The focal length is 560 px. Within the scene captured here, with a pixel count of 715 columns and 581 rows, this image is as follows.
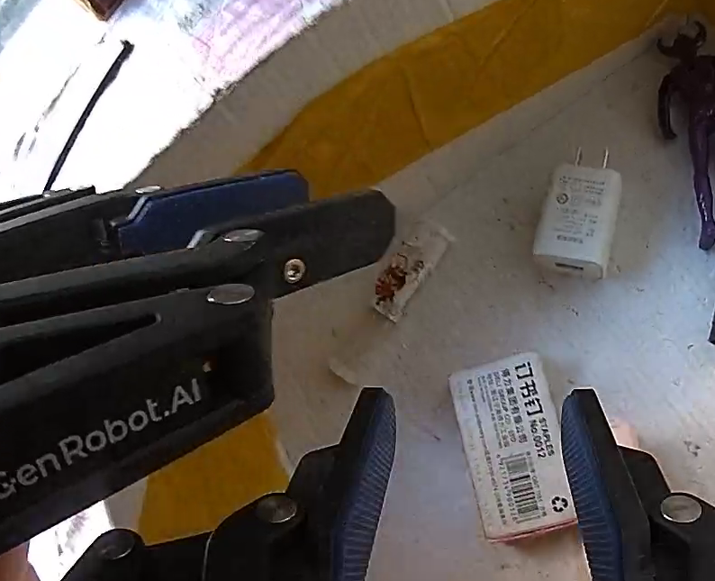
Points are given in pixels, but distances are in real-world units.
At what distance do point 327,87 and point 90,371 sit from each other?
0.147 meters

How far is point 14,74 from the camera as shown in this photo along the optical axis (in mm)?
631

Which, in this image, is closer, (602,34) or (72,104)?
(602,34)

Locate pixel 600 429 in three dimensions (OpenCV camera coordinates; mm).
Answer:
(44, 26, 93)

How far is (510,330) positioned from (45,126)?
51.5 centimetres

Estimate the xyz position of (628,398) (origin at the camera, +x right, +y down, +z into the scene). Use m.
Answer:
(0.103, 0.044, 0.195)

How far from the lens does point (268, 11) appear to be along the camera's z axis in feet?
1.250

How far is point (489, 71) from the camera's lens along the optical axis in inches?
8.21

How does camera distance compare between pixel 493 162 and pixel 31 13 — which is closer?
pixel 493 162

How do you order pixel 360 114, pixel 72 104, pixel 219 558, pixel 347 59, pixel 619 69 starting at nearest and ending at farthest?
1. pixel 219 558
2. pixel 347 59
3. pixel 360 114
4. pixel 619 69
5. pixel 72 104

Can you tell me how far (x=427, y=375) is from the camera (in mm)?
236

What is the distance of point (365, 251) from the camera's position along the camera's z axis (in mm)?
130

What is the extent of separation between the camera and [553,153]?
0.242 m

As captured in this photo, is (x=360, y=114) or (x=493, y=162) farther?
(x=493, y=162)

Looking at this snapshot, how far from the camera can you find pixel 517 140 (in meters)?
0.251

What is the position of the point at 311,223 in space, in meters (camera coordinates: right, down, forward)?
(-0.010, -0.014, 0.117)

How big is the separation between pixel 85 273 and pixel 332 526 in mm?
54

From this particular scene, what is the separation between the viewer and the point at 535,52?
21.0 cm

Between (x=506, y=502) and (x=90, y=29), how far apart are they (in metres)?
0.629

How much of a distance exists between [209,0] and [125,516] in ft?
1.401

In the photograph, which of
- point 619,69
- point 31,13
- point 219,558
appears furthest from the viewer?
point 31,13

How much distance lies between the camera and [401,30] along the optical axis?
0.175 m

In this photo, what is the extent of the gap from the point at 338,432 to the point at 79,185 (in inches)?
12.66
